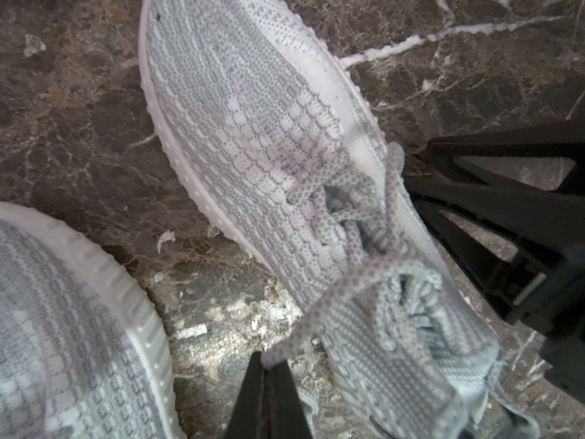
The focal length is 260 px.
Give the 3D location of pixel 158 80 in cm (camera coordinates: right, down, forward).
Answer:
(-5.6, -5.4, 10.3)

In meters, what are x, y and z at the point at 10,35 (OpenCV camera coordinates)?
(-0.125, -0.076, 0.103)

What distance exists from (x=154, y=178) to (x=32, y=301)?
0.067 meters

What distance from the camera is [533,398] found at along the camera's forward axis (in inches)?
8.90

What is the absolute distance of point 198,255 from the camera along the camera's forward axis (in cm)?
13.8

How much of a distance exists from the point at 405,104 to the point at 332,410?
0.610 feet

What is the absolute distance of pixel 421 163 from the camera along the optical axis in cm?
17.0

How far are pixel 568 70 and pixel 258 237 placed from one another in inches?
9.44

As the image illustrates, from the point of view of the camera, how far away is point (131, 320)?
114mm

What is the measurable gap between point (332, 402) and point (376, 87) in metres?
0.185

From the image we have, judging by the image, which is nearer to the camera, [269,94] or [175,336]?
[269,94]

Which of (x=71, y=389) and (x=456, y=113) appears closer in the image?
(x=71, y=389)

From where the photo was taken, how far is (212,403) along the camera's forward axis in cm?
15.0

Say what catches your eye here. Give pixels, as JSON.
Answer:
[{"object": "speckled lace", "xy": [327, 303]}]

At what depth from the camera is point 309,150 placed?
106mm

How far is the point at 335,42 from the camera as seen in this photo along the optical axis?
145 mm

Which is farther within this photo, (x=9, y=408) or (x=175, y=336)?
(x=175, y=336)

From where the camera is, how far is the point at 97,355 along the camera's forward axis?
0.100 metres
